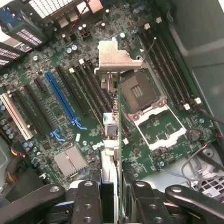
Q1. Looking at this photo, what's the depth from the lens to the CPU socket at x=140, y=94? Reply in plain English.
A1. The z-distance from the camera to the CPU socket at x=140, y=94 is 34.6 cm.

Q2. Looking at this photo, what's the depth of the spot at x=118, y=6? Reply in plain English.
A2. The z-distance from the camera to the spot at x=118, y=6 is 32.6 cm.

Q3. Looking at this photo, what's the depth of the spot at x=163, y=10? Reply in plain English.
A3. The z-distance from the camera to the spot at x=163, y=10 is 32.3 cm.

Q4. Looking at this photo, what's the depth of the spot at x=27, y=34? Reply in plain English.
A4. The z-distance from the camera to the spot at x=27, y=34 is 25.4 cm.

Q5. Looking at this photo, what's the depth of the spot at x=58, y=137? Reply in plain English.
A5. The z-distance from the camera to the spot at x=58, y=137 is 33.9 cm.

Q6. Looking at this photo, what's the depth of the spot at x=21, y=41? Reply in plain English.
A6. The z-distance from the camera to the spot at x=21, y=41 is 26.7 cm.

